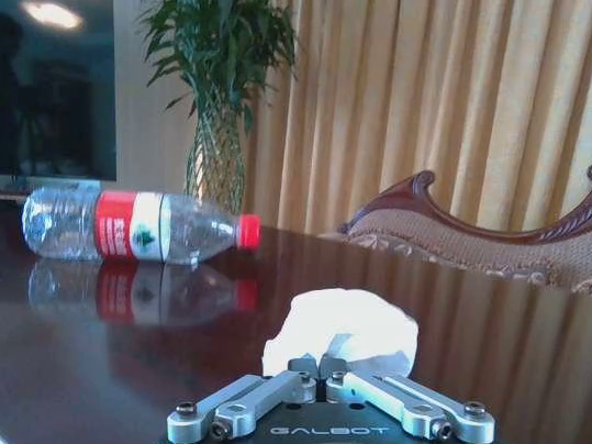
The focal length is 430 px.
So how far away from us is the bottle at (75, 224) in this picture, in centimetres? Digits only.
37.7
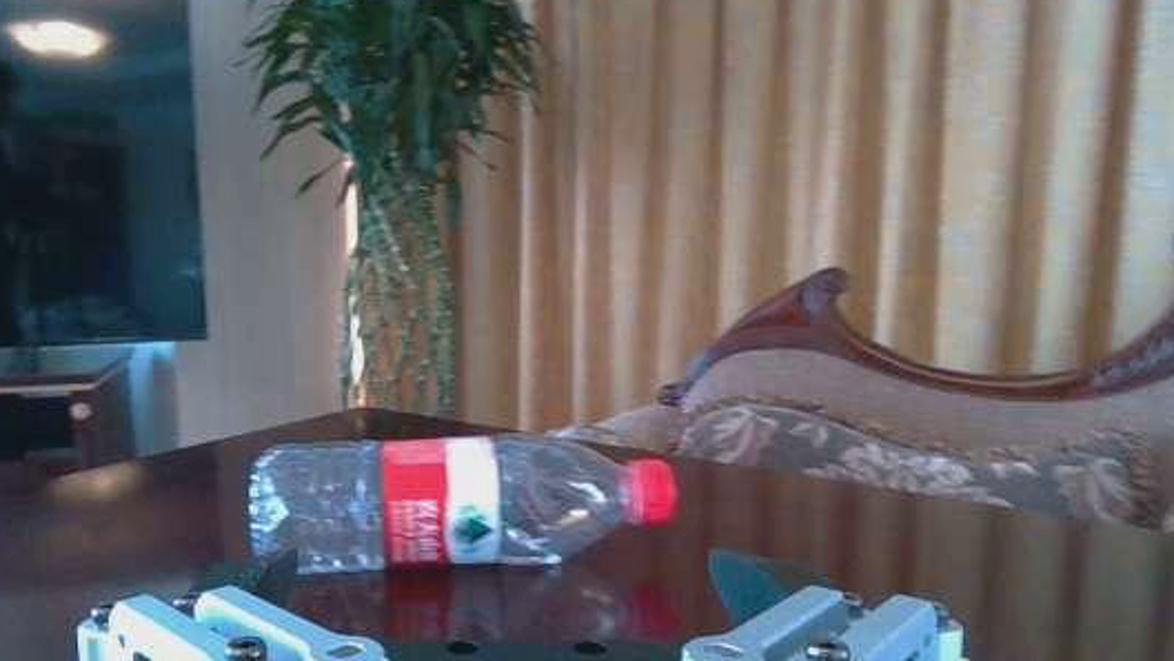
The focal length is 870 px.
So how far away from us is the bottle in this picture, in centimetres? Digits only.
41.0
